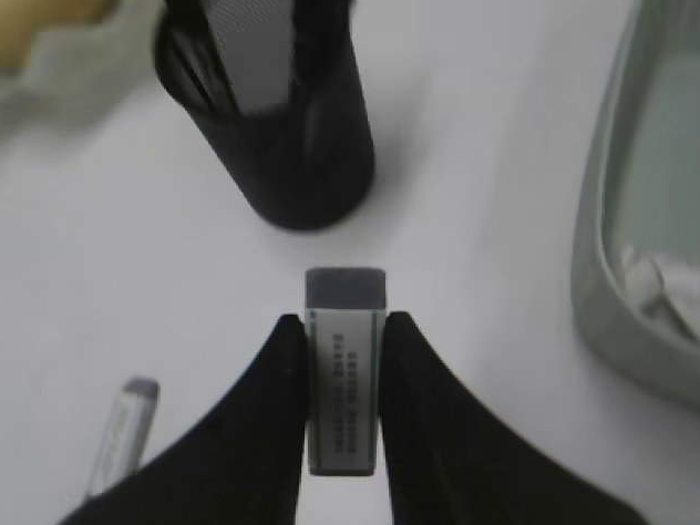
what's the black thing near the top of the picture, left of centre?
a black cup-shaped holder
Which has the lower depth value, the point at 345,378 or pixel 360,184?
The point at 345,378 is nearer the lens.
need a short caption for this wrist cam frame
Gripper holding a small grey-and-white object over a white table
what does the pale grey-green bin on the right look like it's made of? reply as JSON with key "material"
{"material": "plastic"}
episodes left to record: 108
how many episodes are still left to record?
108 episodes
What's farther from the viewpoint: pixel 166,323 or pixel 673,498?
Pixel 166,323 is the farther one.
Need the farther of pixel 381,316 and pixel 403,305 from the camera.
That would be pixel 403,305.
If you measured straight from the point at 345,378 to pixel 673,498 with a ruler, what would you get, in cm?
Roughly 19.4 cm.
